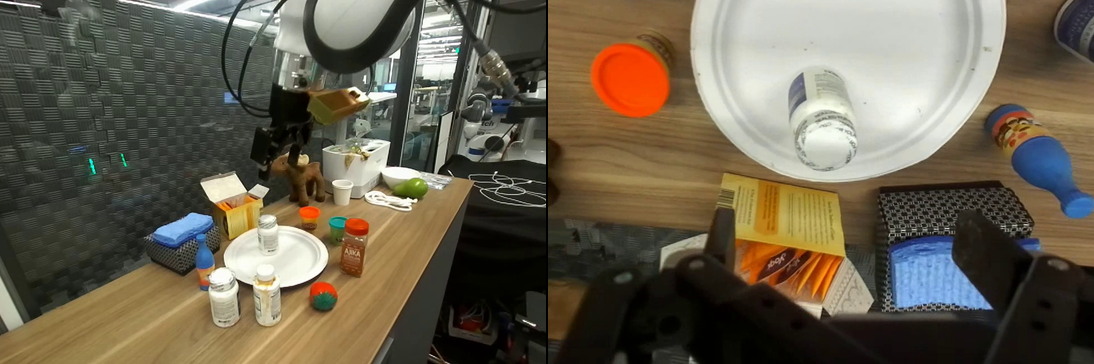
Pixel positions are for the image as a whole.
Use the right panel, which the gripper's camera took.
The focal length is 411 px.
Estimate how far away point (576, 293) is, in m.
0.286
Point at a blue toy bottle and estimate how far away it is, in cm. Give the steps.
Location: (1041, 156)
Edges: (1024, 179), (1060, 143)
Span in pixels = √((1060 - 1024)² + (179 - 143)²) = 51 px
True span ≈ 3.4 cm
Distance from the camera = focal length × true span / span in pixels = 411 × 3.4 / 51 = 27.4 cm
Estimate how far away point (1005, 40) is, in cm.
30.2
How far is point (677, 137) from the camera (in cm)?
36.7
